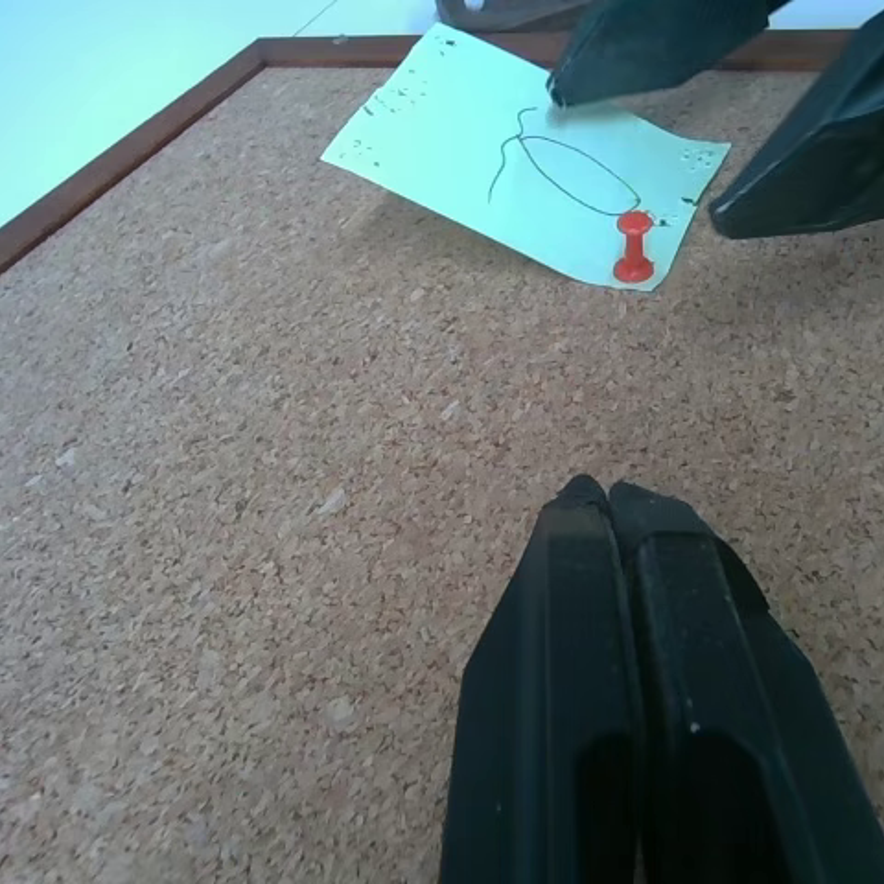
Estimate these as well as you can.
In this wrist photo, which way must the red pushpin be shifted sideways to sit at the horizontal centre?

left

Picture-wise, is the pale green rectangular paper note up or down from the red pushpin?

up

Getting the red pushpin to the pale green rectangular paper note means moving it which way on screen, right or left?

left

